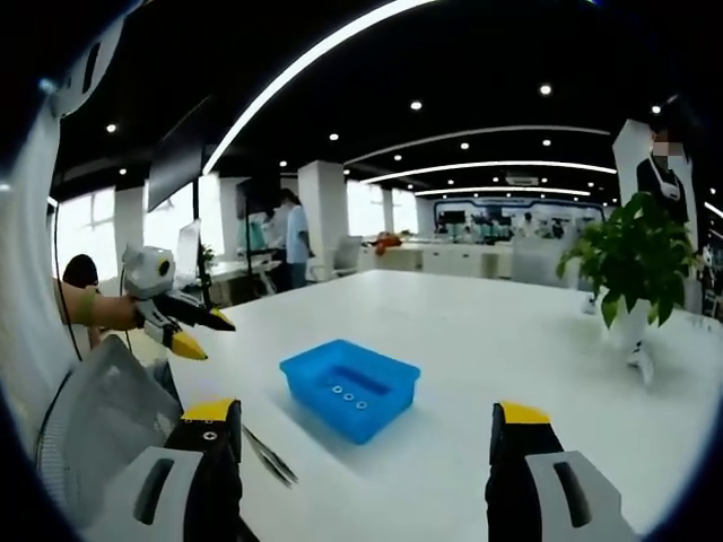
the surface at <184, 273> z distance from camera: 77 centimeters.
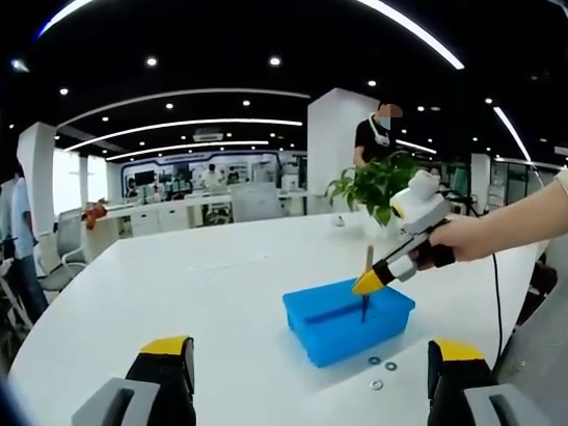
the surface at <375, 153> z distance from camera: 149 centimeters.
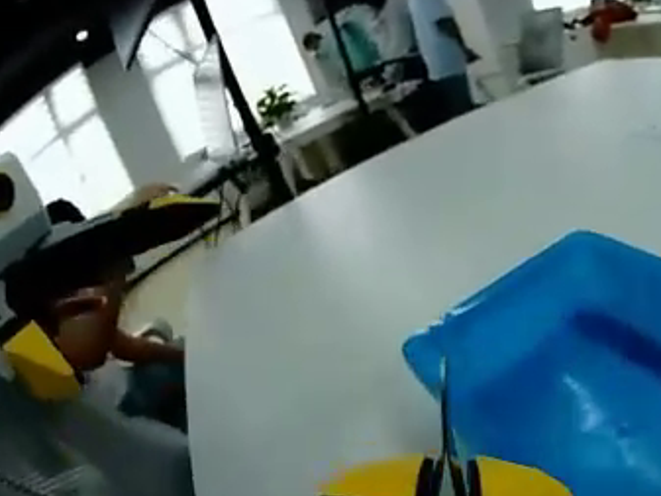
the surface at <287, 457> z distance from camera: 23 centimeters.
